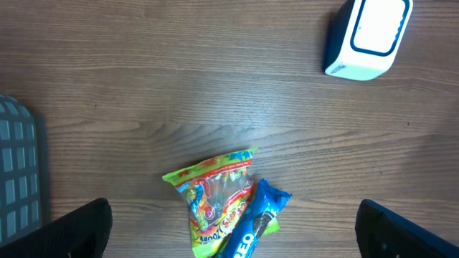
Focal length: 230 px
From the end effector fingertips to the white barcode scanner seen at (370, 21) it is 37.3 centimeters.
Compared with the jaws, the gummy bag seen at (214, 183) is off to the left.
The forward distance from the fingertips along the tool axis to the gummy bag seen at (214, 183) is 19.1 centimeters.
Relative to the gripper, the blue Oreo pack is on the right.
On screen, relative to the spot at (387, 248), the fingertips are higher.
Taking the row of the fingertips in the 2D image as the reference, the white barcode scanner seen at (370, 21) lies above it.
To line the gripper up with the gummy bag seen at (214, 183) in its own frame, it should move 2.3 centimeters to the left and 14.1 centimeters down.
